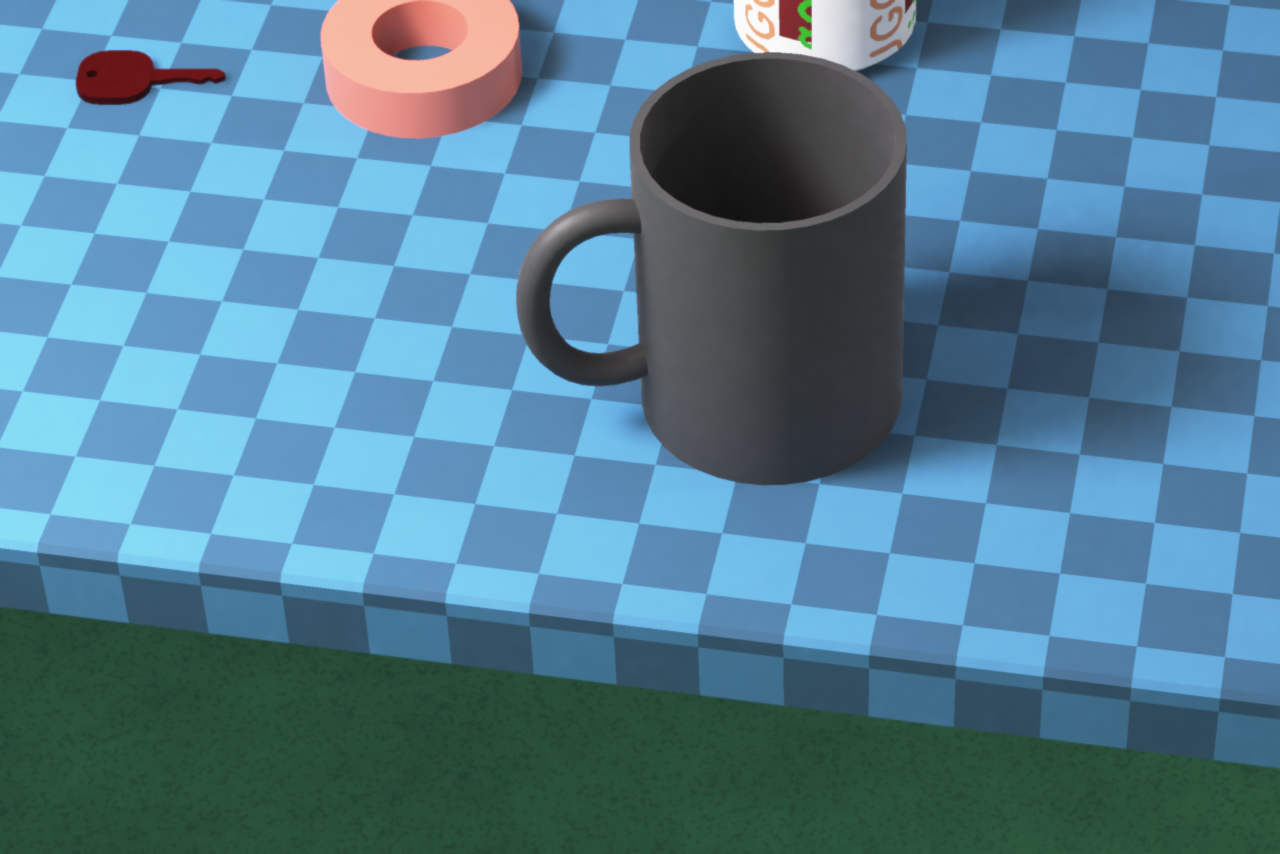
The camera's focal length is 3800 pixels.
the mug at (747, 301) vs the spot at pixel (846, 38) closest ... The mug at (747, 301)
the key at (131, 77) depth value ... 4.2 feet
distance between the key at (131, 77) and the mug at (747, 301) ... 1.0 feet
